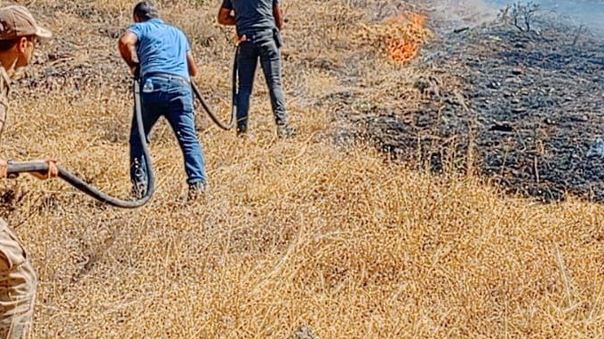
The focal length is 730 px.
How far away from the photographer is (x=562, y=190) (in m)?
5.70

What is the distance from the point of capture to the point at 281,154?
6914 millimetres

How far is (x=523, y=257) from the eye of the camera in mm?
4372

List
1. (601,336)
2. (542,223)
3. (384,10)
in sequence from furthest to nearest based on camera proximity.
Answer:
1. (384,10)
2. (542,223)
3. (601,336)

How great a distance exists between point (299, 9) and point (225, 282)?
9.72 metres

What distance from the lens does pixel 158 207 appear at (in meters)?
5.71

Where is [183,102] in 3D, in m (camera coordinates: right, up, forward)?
(-0.91, 0.54, 5.99)

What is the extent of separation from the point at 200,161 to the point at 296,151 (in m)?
1.19

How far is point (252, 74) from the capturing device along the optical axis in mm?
7505

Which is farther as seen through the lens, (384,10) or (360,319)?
(384,10)

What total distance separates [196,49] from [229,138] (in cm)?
386

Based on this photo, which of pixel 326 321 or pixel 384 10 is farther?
pixel 384 10

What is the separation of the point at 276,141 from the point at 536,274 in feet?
11.8

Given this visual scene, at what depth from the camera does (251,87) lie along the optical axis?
757 cm

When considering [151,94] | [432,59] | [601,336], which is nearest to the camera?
[601,336]

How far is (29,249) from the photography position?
4.86m

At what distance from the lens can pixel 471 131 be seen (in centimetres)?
714

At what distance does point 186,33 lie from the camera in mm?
11381

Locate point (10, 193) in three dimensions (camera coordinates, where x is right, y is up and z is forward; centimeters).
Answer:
(-211, -16, 590)

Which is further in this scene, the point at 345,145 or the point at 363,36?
the point at 363,36

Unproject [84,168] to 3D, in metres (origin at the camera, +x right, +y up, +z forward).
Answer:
(-1.81, 0.02, 6.65)

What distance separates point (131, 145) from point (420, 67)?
5.05 m

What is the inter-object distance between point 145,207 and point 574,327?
3239mm
